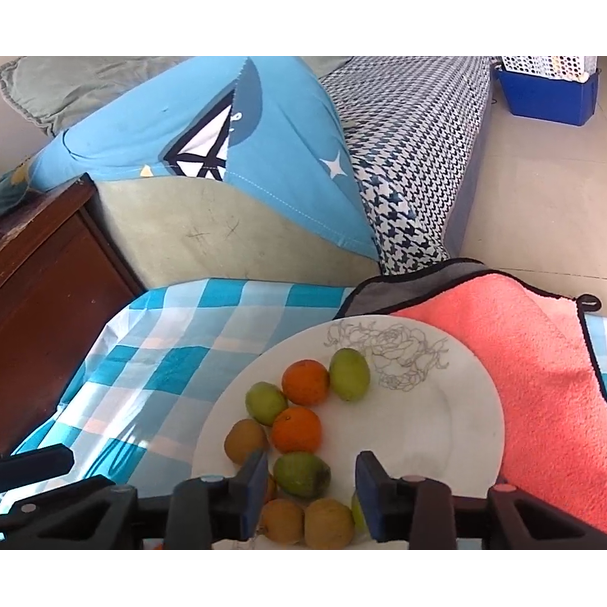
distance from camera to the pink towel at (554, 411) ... 7.5 in
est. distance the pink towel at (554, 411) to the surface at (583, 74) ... 59.2 in
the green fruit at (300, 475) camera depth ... 8.5 in
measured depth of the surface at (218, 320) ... 16.4 in
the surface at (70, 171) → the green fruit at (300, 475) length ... 17.6 in
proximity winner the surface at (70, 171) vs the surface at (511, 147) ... the surface at (70, 171)
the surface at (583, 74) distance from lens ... 41.9 in
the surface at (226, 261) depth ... 17.6 in
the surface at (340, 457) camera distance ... 9.7 in
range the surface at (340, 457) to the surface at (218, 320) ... 8.6 in
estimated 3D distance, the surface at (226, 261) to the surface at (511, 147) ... 46.9 in
